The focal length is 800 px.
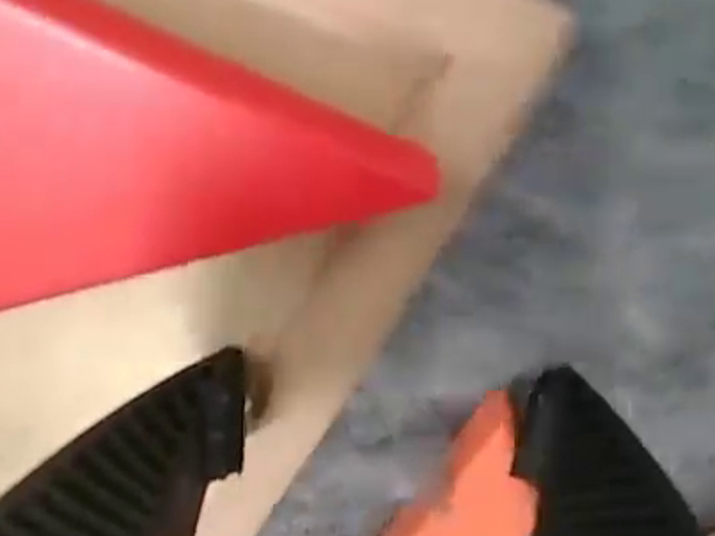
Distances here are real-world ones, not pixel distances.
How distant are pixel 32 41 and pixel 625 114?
0.071 metres

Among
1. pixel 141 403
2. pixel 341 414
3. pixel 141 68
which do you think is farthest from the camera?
pixel 341 414

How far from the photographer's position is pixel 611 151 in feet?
0.344

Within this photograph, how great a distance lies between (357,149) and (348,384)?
1.63 inches

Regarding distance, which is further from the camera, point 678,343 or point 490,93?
point 678,343

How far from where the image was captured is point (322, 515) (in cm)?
14.1

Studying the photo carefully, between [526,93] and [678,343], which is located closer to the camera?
[526,93]

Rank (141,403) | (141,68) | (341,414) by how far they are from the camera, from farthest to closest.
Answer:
(341,414)
(141,403)
(141,68)

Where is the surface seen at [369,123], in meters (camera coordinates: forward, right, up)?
(0.099, 0.002, 0.018)

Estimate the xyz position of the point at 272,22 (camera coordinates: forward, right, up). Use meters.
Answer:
(0.089, -0.010, 0.028)

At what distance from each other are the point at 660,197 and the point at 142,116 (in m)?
0.068

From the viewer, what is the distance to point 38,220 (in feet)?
0.315

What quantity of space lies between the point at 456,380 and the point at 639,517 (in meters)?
0.036

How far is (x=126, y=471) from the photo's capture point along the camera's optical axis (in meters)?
0.096

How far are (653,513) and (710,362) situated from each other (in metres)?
0.038

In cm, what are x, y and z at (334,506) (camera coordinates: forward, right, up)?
(14.1, -0.4, -4.2)

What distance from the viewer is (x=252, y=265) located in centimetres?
11.4

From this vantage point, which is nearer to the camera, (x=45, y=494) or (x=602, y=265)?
(x=45, y=494)

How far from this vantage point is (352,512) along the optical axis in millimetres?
142

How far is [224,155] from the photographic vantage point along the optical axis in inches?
3.49

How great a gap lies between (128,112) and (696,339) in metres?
0.087

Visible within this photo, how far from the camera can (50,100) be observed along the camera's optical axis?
0.284ft

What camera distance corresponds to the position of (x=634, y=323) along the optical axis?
12.0 cm
